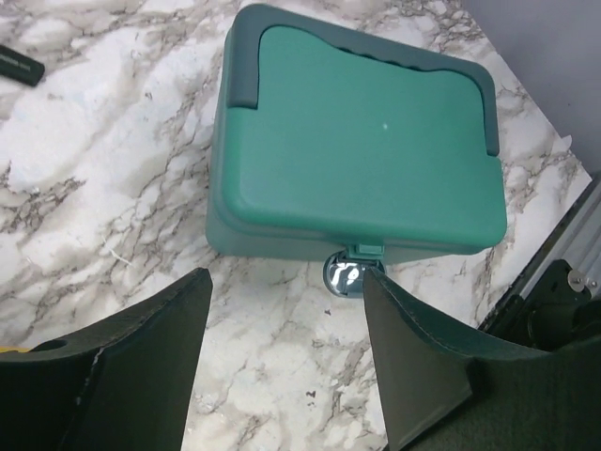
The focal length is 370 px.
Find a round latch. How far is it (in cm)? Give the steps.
Position in the image: (343, 272)
Edge pixels: (347, 297), (357, 259)
Span in pixels = √((357 - 347)² + (297 - 259)²) = 39 px
Real span ≈ 2.9 cm
Depth = focal length · real span / span in pixels = 370 · 2.9 / 39 = 27.5 cm
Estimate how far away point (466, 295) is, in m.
0.432
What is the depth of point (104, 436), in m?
0.071
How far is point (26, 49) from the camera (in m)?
0.330
